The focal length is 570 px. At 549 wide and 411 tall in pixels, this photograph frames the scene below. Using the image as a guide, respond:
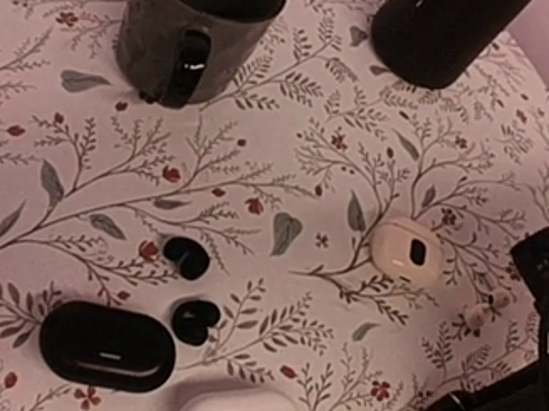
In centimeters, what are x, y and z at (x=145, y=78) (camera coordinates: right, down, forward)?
(-8.1, -7.7, 34.3)

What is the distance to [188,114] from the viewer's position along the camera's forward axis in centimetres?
36.9

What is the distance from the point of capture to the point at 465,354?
1.225 feet

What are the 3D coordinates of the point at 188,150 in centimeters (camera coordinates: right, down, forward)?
(-5.4, -3.4, 35.7)

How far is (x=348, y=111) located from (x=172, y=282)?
8.18 inches

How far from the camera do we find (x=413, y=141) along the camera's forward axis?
0.459 meters

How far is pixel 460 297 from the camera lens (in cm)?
39.9

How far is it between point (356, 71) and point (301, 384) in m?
0.270

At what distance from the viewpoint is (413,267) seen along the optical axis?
36.3 cm

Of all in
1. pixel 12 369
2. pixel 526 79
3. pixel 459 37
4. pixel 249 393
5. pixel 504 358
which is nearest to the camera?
pixel 12 369

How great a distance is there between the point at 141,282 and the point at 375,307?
0.150 metres

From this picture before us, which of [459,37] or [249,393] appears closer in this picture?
[249,393]

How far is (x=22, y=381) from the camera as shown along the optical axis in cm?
25.0

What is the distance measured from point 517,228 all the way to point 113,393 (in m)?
0.362

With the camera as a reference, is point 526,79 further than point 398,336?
Yes

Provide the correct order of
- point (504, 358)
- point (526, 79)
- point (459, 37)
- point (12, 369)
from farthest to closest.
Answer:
1. point (526, 79)
2. point (459, 37)
3. point (504, 358)
4. point (12, 369)

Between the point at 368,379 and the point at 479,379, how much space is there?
0.308ft

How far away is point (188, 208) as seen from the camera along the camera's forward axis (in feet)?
1.106

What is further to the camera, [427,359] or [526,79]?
[526,79]

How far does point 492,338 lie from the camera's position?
15.46 inches

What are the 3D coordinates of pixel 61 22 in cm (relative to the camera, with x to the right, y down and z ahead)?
(-14.7, -12.0, 35.7)

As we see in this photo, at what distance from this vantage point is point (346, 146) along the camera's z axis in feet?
1.375

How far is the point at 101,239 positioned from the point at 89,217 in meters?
0.014
